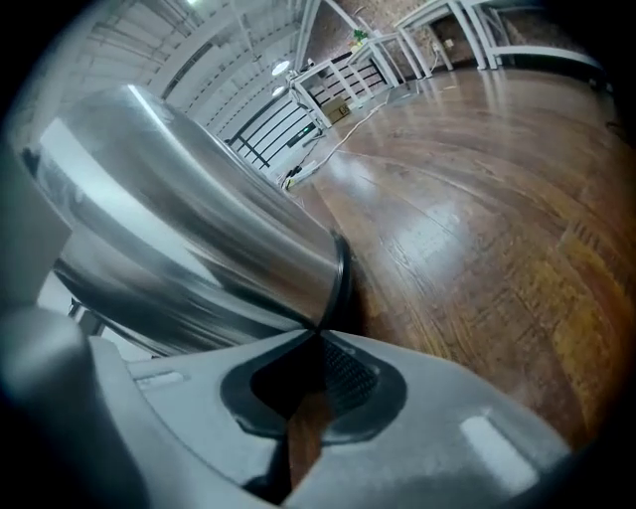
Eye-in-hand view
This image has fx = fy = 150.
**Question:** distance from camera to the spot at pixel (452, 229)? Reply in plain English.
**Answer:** Depth: 13.0 centimetres.

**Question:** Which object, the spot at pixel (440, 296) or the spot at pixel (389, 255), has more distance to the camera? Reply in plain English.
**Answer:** The spot at pixel (389, 255), it's more distant.

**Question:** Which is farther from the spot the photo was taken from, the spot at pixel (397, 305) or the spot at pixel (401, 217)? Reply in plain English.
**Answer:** The spot at pixel (401, 217) is further.

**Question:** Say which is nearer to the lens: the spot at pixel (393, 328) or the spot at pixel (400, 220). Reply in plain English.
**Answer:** Closer: the spot at pixel (393, 328)

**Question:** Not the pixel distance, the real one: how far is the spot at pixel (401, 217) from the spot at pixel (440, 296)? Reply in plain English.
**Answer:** I'd say 11.6 centimetres.

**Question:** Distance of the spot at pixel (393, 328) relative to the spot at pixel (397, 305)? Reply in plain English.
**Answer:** It comes to 2.2 centimetres.

